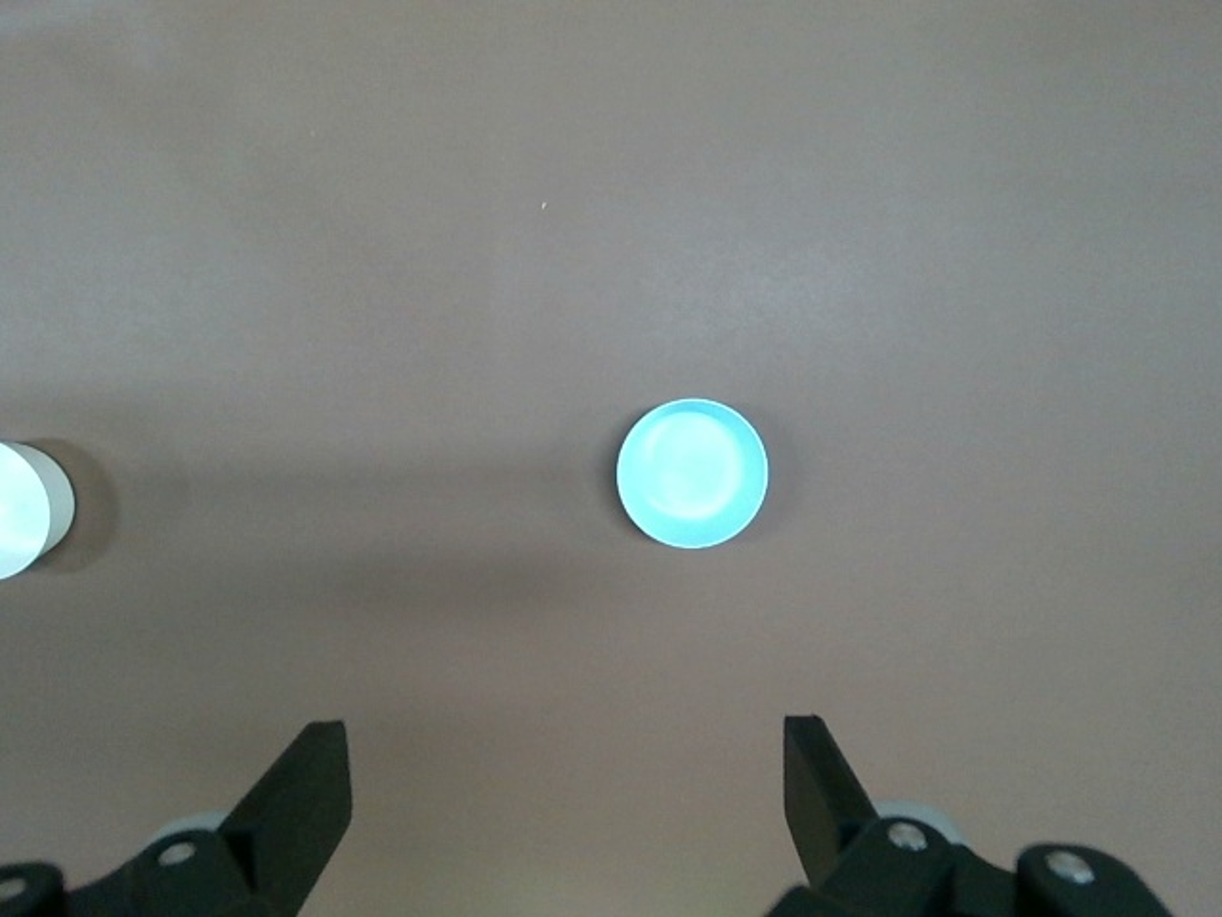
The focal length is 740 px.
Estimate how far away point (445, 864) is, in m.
0.69
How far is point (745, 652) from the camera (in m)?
0.65
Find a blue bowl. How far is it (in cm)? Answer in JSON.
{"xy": [692, 472], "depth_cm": 62.3}
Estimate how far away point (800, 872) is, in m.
0.68
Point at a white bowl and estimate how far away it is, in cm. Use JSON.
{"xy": [23, 505], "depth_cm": 59.4}
